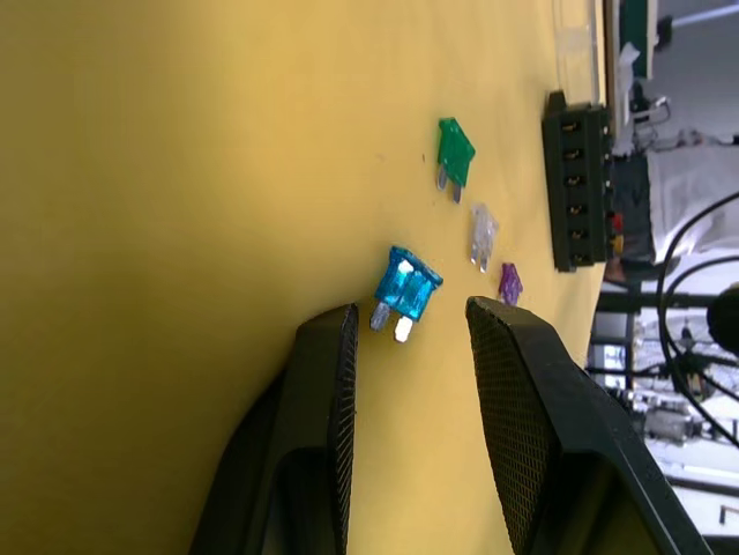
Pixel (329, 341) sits 7.5 cm from the camera.
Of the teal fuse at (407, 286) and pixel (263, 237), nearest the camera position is pixel (263, 237).
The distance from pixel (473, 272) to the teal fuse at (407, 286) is 5.8 cm.
